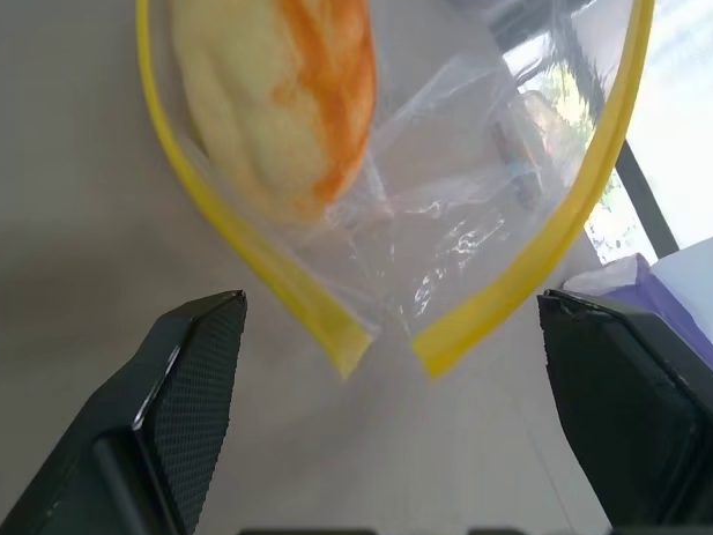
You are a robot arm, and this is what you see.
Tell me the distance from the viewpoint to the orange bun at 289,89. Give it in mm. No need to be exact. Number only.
113
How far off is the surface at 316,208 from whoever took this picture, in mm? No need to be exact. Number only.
135
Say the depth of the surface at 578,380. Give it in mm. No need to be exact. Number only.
81
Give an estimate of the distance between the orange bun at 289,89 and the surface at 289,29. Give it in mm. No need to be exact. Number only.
14
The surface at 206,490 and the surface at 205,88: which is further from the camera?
surface at 205,88
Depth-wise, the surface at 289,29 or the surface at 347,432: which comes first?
surface at 289,29
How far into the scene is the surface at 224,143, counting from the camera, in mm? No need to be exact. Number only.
121
